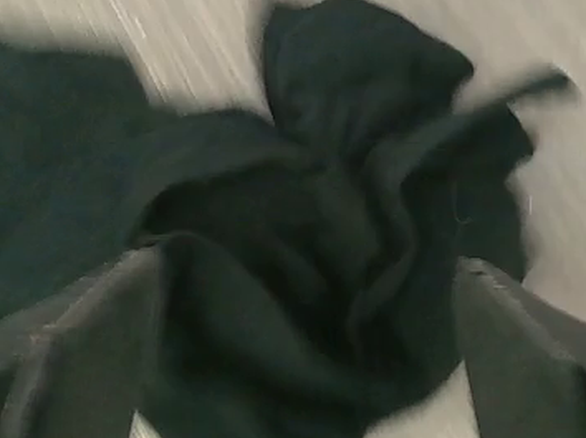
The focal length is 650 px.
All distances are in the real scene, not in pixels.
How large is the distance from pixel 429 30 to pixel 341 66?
64mm

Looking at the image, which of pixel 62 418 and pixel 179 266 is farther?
pixel 179 266

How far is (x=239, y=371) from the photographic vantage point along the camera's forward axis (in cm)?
32.2

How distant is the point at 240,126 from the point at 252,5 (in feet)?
0.29

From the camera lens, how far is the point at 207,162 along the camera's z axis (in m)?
0.36

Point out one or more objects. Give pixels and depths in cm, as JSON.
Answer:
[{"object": "clothing", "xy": [282, 245], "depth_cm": 34.4}]

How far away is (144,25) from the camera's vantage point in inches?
16.69

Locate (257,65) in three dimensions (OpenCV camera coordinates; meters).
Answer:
(-0.022, -0.096, 0.403)

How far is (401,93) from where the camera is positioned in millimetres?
359

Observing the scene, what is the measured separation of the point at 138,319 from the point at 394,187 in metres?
0.22

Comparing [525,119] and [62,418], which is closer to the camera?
[62,418]

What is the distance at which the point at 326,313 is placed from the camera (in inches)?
13.38

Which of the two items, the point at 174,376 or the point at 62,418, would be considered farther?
the point at 174,376

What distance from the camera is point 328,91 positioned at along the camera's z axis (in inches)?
14.39

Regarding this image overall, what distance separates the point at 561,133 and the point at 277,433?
0.23 meters

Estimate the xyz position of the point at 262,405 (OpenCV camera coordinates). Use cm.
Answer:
(-1.5, 9.1, 32.1)

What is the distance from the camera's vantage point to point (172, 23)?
1.378 feet

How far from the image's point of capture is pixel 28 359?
88mm
